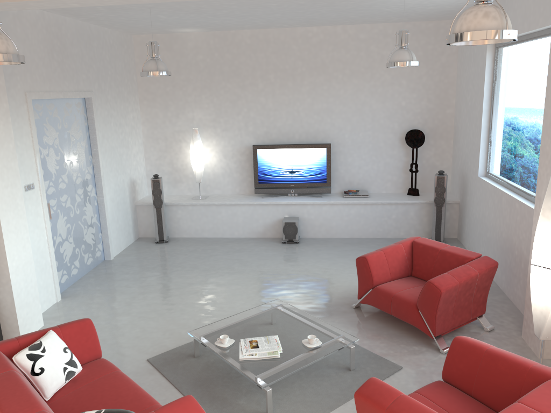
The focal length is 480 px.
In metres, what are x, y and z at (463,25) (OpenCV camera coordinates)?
(1.04, -1.00, 2.64)

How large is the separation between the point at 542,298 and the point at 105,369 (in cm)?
351

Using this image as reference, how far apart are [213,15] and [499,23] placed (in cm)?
474

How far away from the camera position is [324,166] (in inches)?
325

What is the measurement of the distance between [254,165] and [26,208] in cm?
396

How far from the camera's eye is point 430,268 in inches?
207

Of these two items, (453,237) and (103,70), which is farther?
(453,237)

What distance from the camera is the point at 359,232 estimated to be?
26.6 feet

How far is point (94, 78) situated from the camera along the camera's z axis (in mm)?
6953

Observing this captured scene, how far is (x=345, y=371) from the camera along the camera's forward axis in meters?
4.28

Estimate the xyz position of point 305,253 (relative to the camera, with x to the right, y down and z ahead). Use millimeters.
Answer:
(475, 727, 7454)

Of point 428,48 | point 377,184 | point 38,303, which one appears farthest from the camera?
point 377,184

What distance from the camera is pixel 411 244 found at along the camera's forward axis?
18.2 feet

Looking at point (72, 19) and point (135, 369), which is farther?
point (72, 19)

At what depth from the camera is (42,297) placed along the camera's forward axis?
18.6 ft

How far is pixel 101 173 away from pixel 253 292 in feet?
9.85

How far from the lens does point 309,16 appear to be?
6897mm

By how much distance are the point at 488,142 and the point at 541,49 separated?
1797mm

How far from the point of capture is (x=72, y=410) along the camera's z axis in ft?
10.8

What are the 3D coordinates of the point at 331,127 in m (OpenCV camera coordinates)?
(0.97, -1.39, 8.33)

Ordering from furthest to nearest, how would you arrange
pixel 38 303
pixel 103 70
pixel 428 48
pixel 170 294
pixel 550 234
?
pixel 428 48 → pixel 103 70 → pixel 170 294 → pixel 38 303 → pixel 550 234

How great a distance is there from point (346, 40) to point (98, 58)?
396 centimetres

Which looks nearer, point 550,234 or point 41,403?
point 41,403
